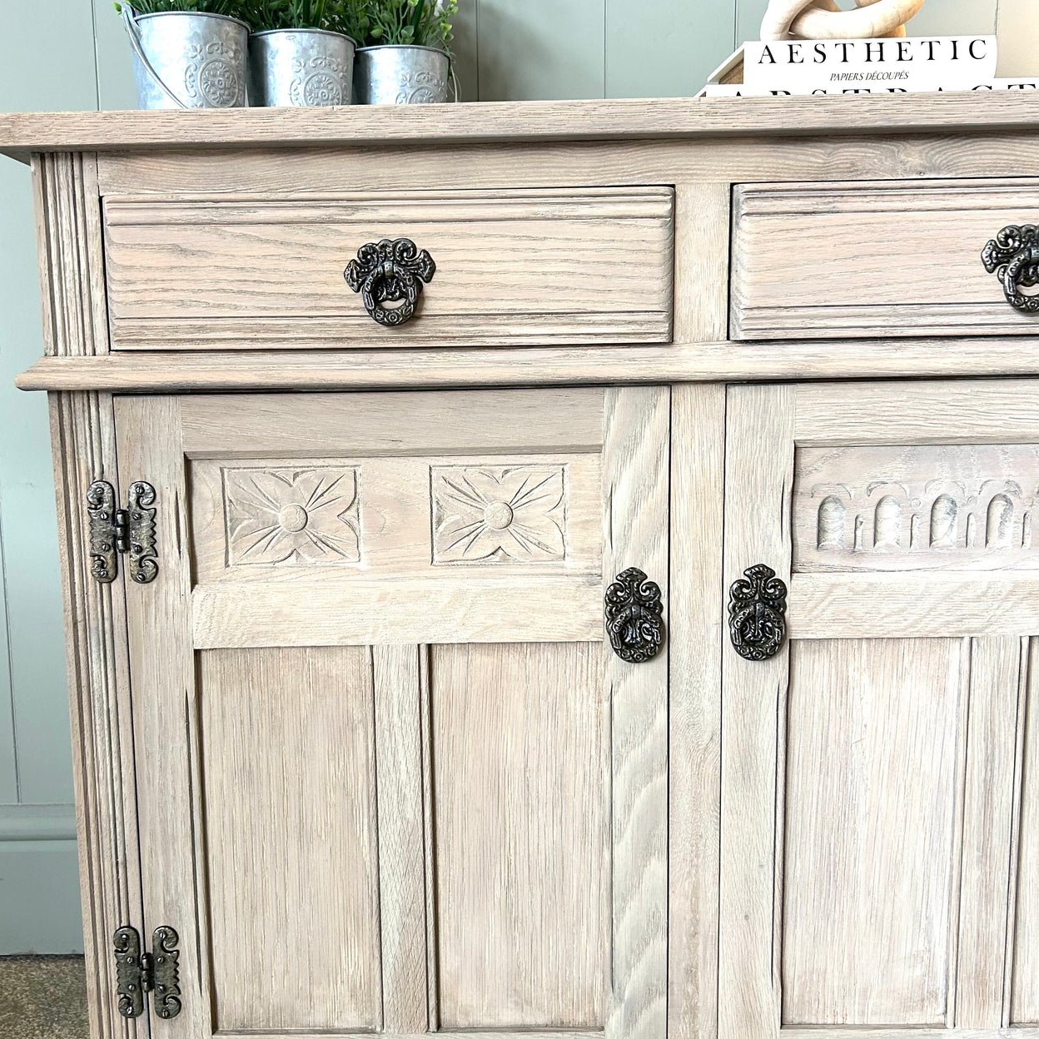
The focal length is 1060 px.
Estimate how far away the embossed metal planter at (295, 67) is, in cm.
110.5
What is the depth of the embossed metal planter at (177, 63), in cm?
104.1
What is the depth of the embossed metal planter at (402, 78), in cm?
120.7
